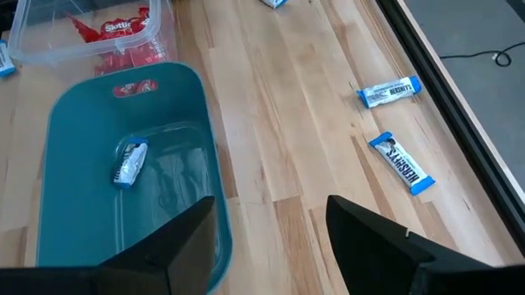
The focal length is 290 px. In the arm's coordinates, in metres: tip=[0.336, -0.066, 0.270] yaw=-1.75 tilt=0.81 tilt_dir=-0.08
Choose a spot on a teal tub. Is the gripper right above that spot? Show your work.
Teal tub: at (99, 217)
Spot straight below the gripper: (279, 268)
Offset right in the picture ≈ -0.233 m
Offset up in the picture ≈ 0.060 m
Picture right, in the arm's axes = (cos(yaw), sin(yaw)) = (cos(-1.75), sin(-1.75)) = (-0.178, -0.984)
Picture up, in the arm's axes = (-sin(yaw), cos(yaw)) = (0.984, -0.178)
Move = offset right × picture right + offset up × picture up = -0.233 × (-0.178, -0.984) + 0.060 × (0.984, -0.178) = (0.101, 0.219) m
Goal = tip + move = (0.336, -0.066) + (0.101, 0.219) = (0.437, 0.153) m
Length of the move = √(0.101² + 0.219²) = 0.241 m
Lined up (within 0.02 m)? 0.241 ≥ 0.02, so no
